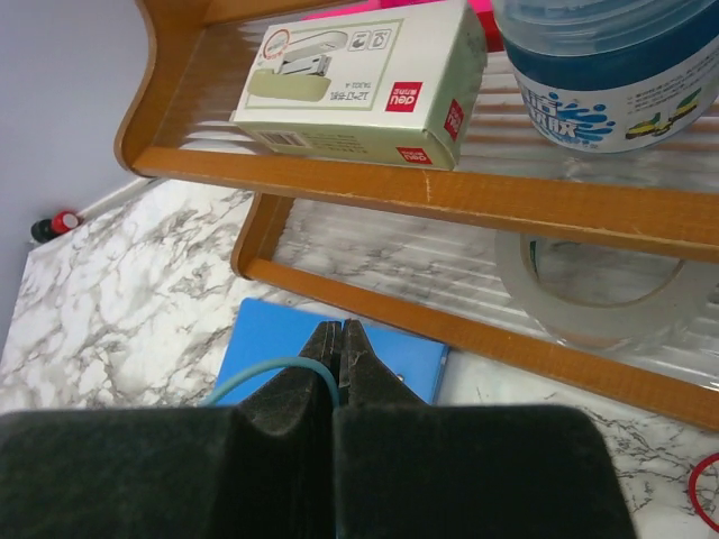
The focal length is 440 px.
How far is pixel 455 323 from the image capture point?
0.301m

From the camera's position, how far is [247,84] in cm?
21.7

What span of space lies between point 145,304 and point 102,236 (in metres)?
0.183

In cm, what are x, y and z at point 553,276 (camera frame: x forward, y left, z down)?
(26.2, -11.4, 0.2)

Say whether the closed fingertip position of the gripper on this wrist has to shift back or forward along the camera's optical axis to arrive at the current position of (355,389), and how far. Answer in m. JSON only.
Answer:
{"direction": "back", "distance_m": 0.065}

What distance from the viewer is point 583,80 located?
12.2cm

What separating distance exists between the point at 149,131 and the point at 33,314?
53.7 cm

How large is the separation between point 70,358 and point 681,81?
2.264 feet

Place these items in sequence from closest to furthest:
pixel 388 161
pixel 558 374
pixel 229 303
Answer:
1. pixel 388 161
2. pixel 558 374
3. pixel 229 303

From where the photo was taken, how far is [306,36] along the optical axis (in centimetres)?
20.3

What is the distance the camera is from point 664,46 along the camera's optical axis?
109 millimetres

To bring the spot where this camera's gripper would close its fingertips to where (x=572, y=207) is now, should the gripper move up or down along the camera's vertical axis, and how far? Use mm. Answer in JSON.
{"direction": "up", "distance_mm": 42}

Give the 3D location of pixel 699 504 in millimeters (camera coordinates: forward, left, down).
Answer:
(225, -174, 120)

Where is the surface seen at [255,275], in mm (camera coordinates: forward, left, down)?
(412, 100, 3)

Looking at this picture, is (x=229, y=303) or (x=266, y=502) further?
(x=229, y=303)

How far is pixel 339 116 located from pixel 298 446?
0.145m

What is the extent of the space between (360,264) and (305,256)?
0.212 feet

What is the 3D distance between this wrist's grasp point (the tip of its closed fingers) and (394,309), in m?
0.182

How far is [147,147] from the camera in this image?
31.7 centimetres

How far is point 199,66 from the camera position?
0.329m

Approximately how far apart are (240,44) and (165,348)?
333 millimetres

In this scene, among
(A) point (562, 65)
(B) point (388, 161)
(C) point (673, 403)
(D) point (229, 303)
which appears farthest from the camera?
(D) point (229, 303)

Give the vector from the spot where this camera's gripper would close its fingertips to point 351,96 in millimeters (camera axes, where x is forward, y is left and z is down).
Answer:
(29, -1, -91)

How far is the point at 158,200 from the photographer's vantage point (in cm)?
59.2

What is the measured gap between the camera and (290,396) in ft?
0.271

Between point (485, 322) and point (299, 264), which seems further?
point (299, 264)

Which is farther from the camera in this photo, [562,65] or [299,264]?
[299,264]
